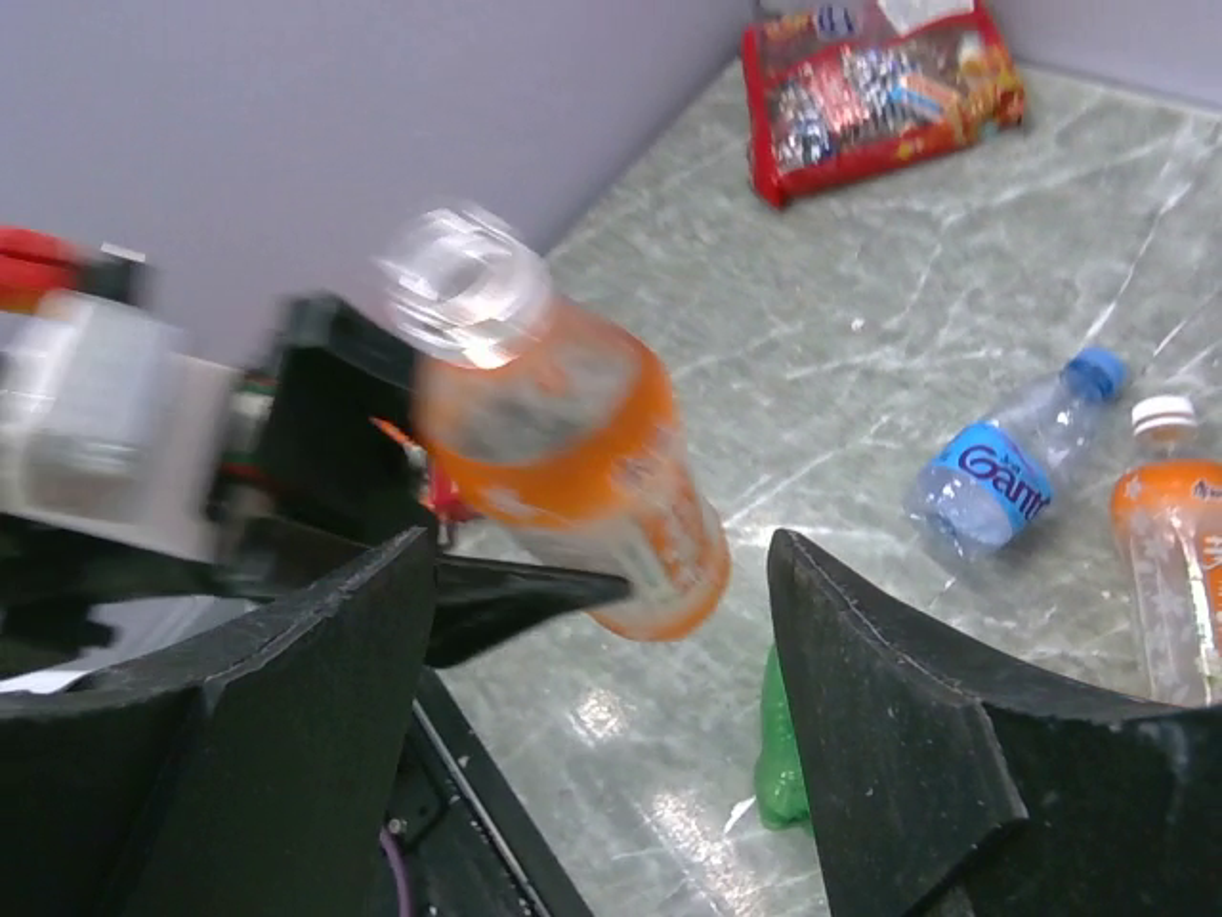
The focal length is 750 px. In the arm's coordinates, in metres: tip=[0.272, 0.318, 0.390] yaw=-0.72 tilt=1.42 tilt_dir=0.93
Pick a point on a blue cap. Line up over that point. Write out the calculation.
Blue cap: at (1096, 363)
Going straight down, the gripper lands at: (884, 776)
Gap right in the image ≈ 0.170 m
Gap up in the image ≈ 0.226 m
Image right, in the arm's axes = (cos(yaw), sin(yaw)) = (cos(-0.72), sin(-0.72)) = (0.752, -0.659)
Image up, in the arm's axes = (-sin(yaw), cos(yaw)) = (0.659, 0.752)
Move = gap right × image right + gap up × image up = 0.170 × (0.752, -0.659) + 0.226 × (0.659, 0.752) = (0.277, 0.058) m
New position = tip + move = (0.272, 0.318) + (0.277, 0.058) = (0.549, 0.376) m
Distance to move = √(0.277² + 0.058²) = 0.283 m
Lined up before the move (within 0.02 m)? 0.283 ≥ 0.02, so no
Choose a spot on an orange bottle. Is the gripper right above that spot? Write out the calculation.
Orange bottle: at (1165, 501)
Going straight down, the gripper lands at: (884, 776)
Gap right in the image ≈ 0.172 m
Gap up in the image ≈ 0.119 m
Image right, in the arm's axes = (cos(yaw), sin(yaw)) = (cos(-0.72), sin(-0.72)) = (0.752, -0.659)
Image up, in the arm's axes = (-sin(yaw), cos(yaw)) = (0.659, 0.752)
Move = gap right × image right + gap up × image up = 0.172 × (0.752, -0.659) + 0.119 × (0.659, 0.752) = (0.208, -0.024) m
New position = tip + move = (0.272, 0.318) + (0.208, -0.024) = (0.480, 0.294) m
Distance to move = √(0.208² + (-0.024)²) = 0.209 m
Lined up (within 0.02 m)? 0.209 ≥ 0.02, so no
